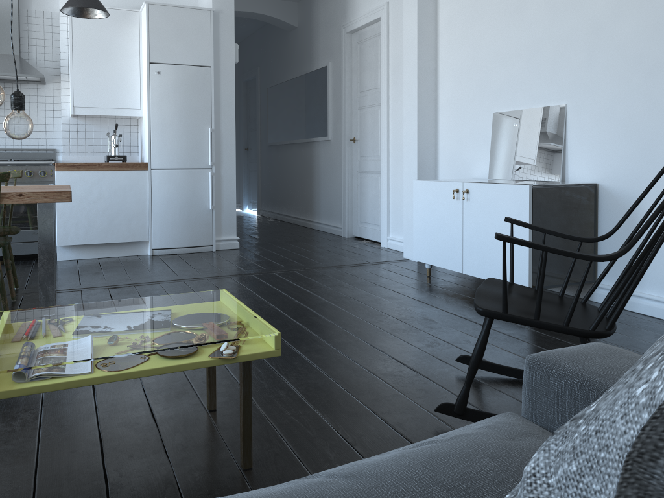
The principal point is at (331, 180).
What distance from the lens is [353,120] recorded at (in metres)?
6.58

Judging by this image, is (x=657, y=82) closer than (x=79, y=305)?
Yes

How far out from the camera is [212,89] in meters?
5.58

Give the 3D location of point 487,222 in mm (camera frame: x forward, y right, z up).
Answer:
(3596, 978, -259)

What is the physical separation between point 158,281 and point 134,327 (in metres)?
2.63

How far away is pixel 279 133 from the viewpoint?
28.2ft

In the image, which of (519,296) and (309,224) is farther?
(309,224)

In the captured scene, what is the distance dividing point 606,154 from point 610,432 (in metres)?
3.37

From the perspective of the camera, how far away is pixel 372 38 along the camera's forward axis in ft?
20.2

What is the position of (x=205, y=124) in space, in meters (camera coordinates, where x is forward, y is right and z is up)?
(5.55, -1.23, 0.55)

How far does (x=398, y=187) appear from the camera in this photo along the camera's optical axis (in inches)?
221

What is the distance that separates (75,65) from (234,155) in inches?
66.6

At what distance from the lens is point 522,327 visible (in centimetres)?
299

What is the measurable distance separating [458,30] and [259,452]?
386 cm

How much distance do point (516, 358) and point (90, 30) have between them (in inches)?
188

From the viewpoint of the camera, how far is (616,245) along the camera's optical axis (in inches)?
134

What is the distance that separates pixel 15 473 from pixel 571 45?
11.8 feet

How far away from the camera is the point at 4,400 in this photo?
2093 millimetres

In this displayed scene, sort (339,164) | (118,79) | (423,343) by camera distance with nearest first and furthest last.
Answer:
1. (423,343)
2. (118,79)
3. (339,164)

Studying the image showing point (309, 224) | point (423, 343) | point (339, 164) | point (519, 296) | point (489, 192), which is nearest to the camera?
point (519, 296)

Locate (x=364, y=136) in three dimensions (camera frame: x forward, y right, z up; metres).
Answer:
(6.34, 0.36, 0.49)

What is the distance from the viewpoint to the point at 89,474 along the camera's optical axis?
1.59 m

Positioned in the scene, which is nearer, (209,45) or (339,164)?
(209,45)
